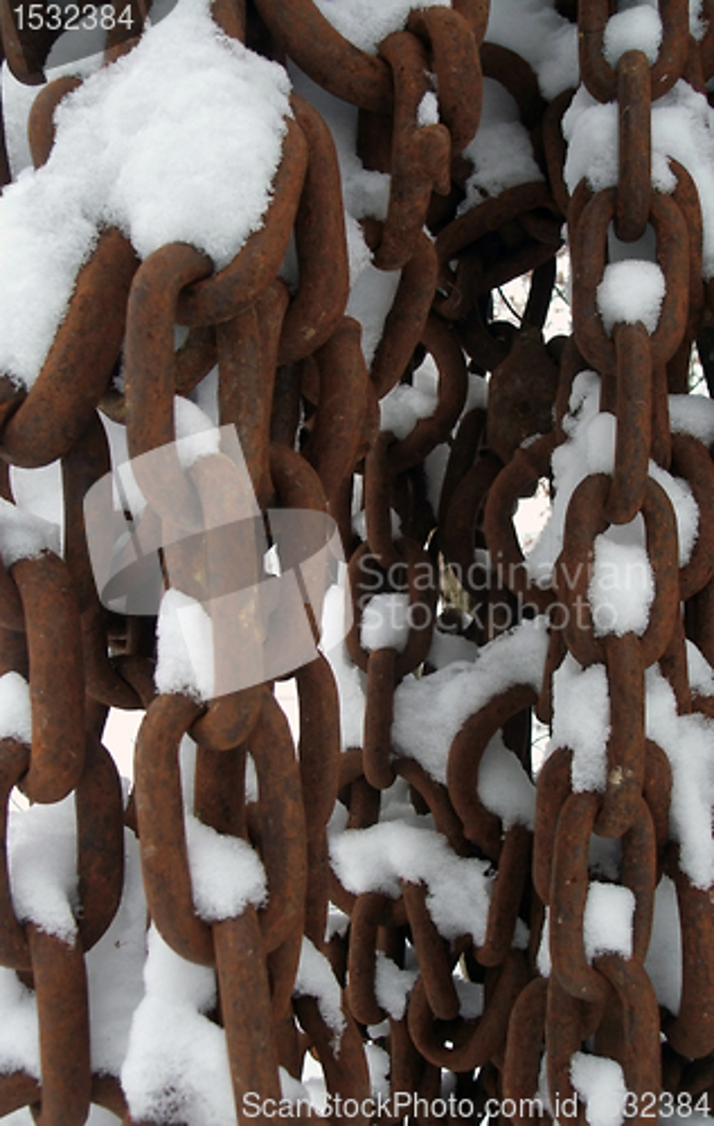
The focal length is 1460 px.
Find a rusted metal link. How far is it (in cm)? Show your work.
Pixel: (167, 829)
Edges: (156, 699), (181, 955)
Size in pixels = √((181 - 156)² + (955 - 699)²) = 257 px
Actual size ≈ 13.0 cm
Distance = focal length · actual size / size in pixels = 1460 · 13.0 / 257 = 73.9 cm
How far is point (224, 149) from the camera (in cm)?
77.7
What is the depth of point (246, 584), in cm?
75.6
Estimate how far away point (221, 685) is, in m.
0.739
